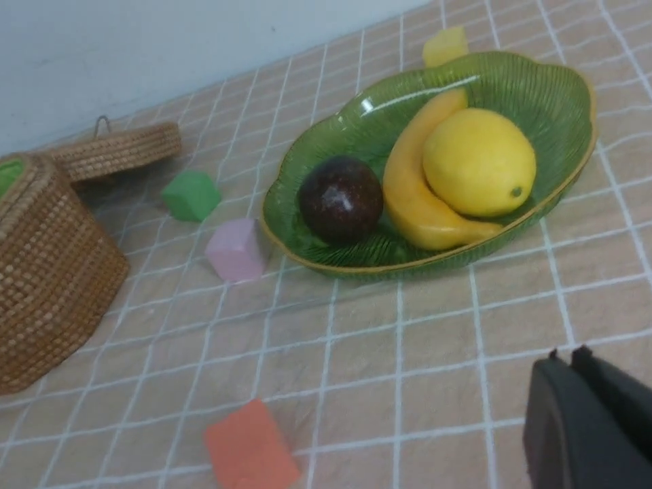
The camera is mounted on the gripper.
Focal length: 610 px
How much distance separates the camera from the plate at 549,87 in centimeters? 47.7
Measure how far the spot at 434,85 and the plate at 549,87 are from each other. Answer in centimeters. 9.9
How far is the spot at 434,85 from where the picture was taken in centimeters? 53.5
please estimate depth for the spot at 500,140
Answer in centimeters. 39.9
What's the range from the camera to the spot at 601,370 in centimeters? 10.3
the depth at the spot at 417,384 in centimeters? 35.5
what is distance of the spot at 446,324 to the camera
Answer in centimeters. 37.9
